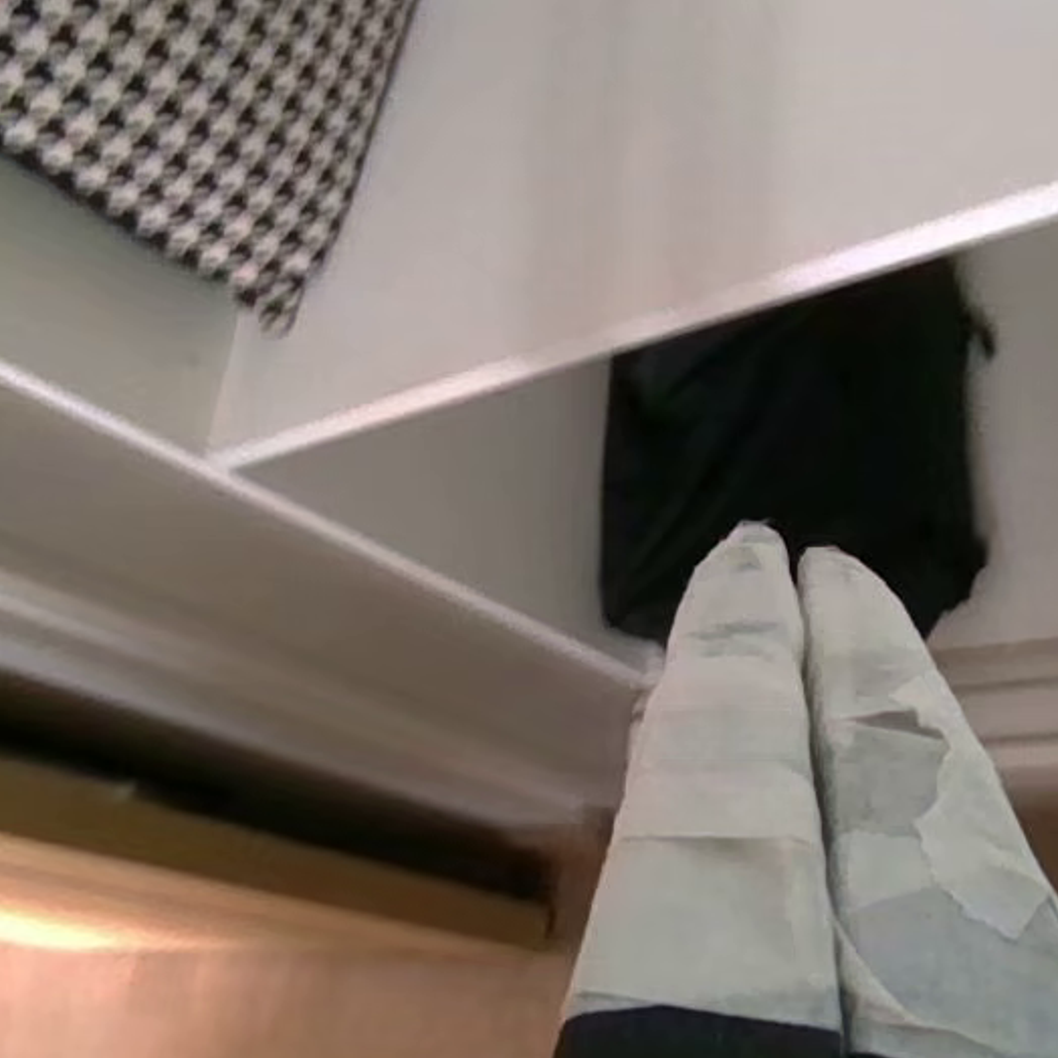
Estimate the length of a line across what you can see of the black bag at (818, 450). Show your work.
Real span ~ 30.7 cm
Edges: (604, 457), (968, 446)
Span in pixels = sqrt((968 - 604)**2 + (457 - 446)**2) = 364 px
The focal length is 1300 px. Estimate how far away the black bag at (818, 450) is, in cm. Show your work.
Distance from the camera = focal length * real span / span in pixels = 1300 * 30.7 / 364 = 109.6 cm
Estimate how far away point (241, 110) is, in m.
0.717
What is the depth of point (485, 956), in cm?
126.5
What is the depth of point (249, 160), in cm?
72.7
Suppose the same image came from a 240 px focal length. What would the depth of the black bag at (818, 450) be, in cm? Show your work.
Distance from the camera = focal length * real span / span in pixels = 240 * 30.7 / 364 = 20.2 cm
